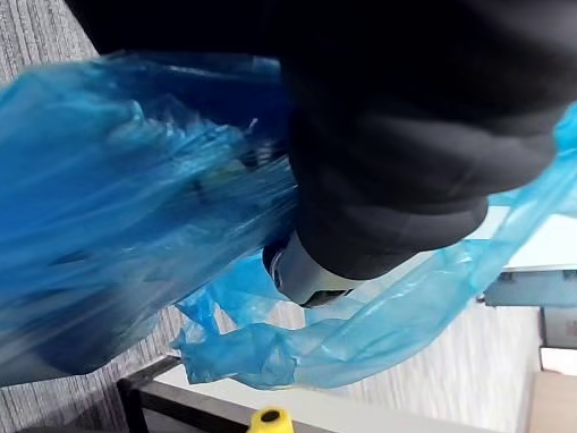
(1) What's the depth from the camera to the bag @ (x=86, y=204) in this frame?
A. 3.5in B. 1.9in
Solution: A
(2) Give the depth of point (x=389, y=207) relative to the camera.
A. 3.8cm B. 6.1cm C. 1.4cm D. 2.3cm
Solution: B
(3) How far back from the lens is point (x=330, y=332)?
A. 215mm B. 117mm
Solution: B
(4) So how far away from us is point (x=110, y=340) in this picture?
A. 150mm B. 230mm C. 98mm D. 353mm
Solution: A
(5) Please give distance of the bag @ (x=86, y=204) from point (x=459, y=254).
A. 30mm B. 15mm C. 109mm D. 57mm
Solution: C
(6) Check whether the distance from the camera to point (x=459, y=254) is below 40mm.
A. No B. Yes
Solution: A
